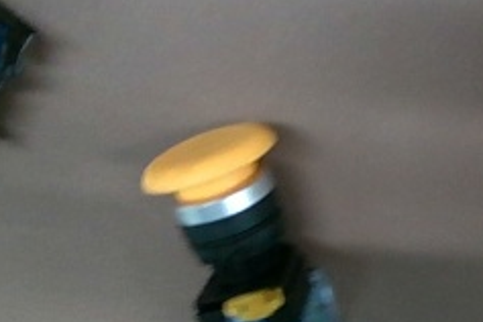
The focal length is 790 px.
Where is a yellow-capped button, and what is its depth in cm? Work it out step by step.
Pixel: (210, 166)
Edge pixels: (146, 193), (275, 137)
Apparent size = √((275 - 146)² + (193 - 137)²) = 141 px
Actual size ≈ 3.8 cm
Depth = focal length × actual size / apparent size = 790 × 3.8 / 141 = 21.3 cm
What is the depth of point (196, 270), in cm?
25.6
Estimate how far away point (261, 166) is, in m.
0.228
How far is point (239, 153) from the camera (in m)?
0.211
